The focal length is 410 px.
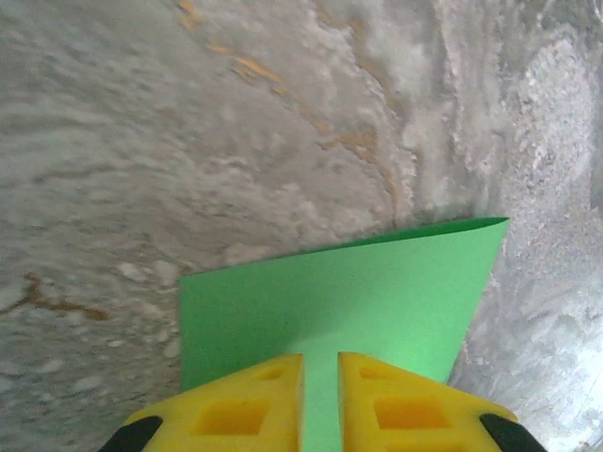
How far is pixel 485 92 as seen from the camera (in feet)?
0.33

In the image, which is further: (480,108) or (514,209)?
(514,209)

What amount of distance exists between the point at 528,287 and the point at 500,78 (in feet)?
0.34

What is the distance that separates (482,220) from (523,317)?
8.6 cm

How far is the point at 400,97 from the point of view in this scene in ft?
0.28

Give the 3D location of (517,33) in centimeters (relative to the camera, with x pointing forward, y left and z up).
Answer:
(9.8, -5.3, 4.8)

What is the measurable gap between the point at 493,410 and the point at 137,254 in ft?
0.21

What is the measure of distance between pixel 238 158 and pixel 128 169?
0.059 ft

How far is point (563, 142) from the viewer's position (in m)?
0.13

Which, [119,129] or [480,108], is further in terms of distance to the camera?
[480,108]

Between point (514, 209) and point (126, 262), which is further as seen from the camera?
point (514, 209)

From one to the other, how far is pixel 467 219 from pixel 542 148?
0.123ft

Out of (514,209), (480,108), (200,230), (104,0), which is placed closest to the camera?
(104,0)

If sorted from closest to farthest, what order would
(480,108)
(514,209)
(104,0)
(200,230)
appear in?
(104,0) → (200,230) → (480,108) → (514,209)

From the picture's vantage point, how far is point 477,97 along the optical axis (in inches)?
3.90

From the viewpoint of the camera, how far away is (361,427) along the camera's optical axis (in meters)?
0.06

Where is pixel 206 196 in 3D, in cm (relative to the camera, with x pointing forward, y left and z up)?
(7.0, 1.6, 0.5)

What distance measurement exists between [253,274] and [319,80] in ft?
0.13

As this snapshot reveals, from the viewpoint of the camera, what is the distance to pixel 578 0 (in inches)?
4.17

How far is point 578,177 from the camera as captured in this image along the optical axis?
0.15 m

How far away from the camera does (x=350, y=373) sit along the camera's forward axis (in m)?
0.08

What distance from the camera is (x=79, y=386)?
0.234 feet

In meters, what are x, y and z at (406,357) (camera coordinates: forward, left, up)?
(0.120, -0.031, -0.039)
